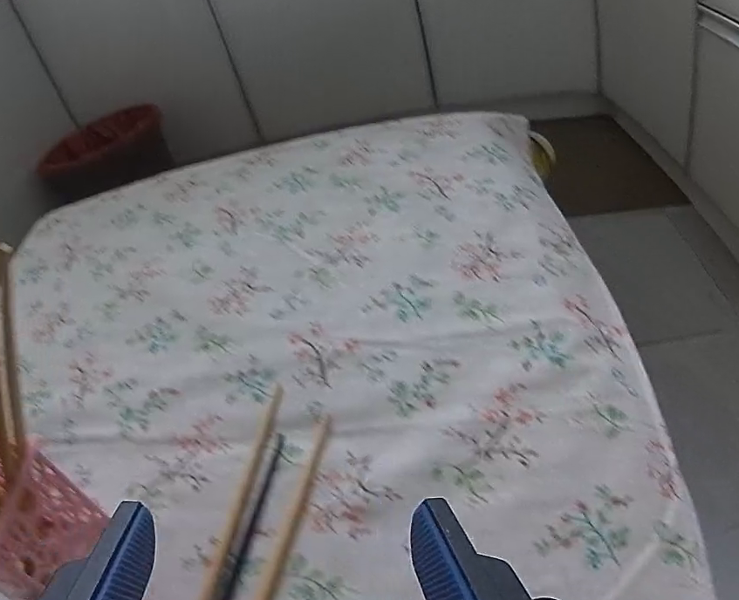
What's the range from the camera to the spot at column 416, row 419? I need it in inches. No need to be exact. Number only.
13

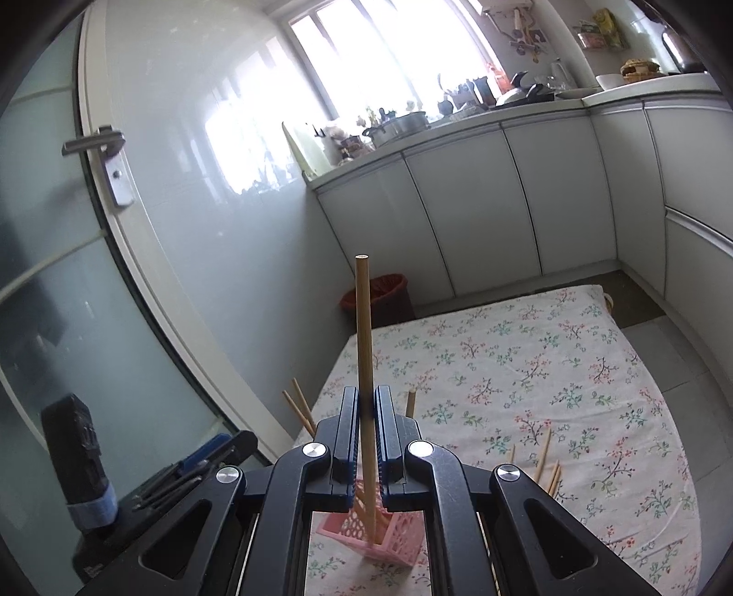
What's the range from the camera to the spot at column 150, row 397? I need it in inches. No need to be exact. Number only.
12

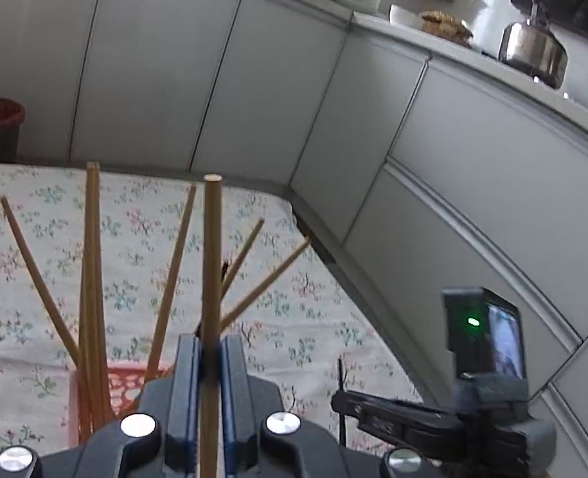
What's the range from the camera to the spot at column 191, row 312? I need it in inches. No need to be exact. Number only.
17

